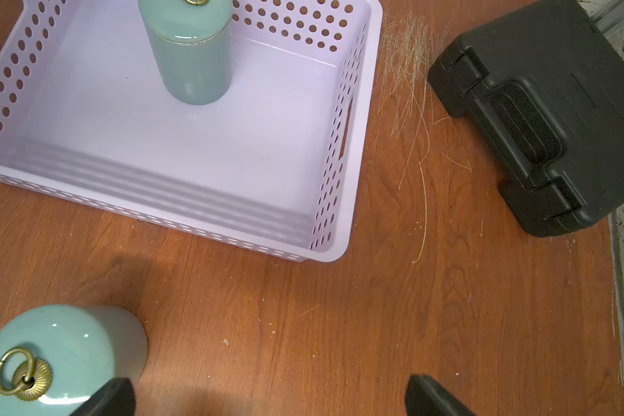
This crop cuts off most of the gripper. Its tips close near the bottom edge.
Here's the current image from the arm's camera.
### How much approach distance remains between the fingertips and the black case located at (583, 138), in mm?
The black case located at (583, 138) is 244 millimeters ahead.

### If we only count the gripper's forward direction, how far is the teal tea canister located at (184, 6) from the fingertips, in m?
Estimated 0.224 meters.

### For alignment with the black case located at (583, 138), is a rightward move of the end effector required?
Yes.

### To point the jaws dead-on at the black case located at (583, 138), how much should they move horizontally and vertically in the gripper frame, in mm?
The sideways and vertical offset from the gripper's axis to the black case located at (583, 138) is 318 millimeters right and 36 millimeters up.

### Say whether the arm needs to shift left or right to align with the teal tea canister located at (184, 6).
Hmm, left.

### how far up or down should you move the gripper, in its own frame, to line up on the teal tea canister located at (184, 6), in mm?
The gripper's vertical error to the teal tea canister located at (184, 6), expressed in its own frame, is 136 millimeters up.

